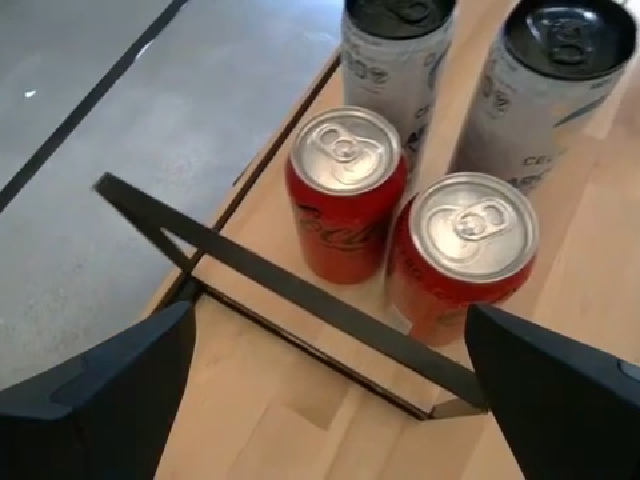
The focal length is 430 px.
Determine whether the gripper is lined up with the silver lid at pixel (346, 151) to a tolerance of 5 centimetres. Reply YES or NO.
YES
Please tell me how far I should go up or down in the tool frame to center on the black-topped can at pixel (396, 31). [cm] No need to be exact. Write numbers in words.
eight centimetres up
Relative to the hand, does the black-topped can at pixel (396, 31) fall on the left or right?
right
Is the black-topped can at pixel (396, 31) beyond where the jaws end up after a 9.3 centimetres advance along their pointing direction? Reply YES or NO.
YES
